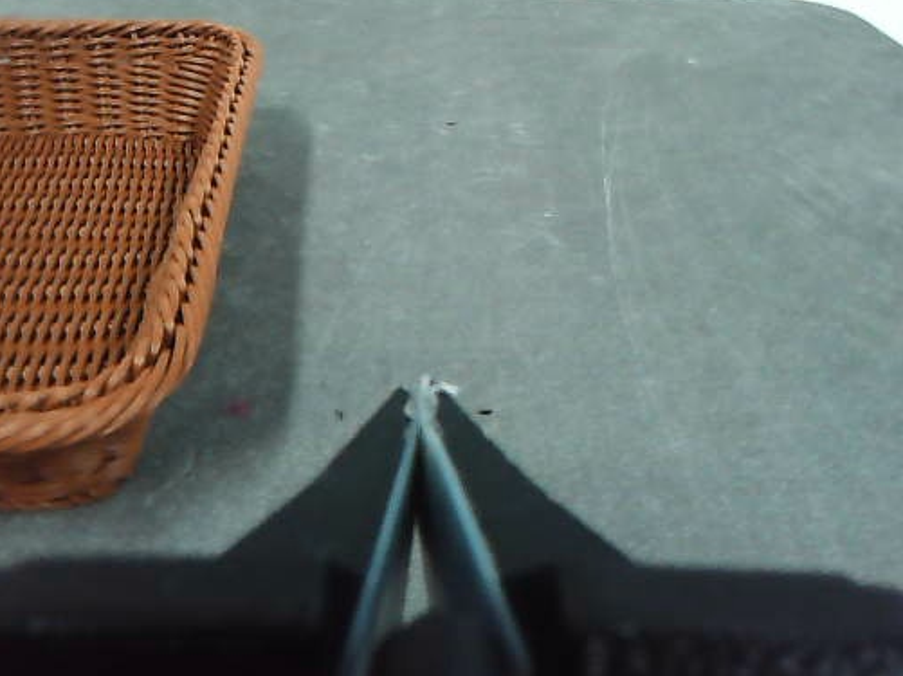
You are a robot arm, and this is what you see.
Measured from the camera, the basket located at 27,415 is 0.208 metres away.
Seen from the wrist camera, the basket located at 27,415 is offset from the fingertips by 0.103 metres to the left.
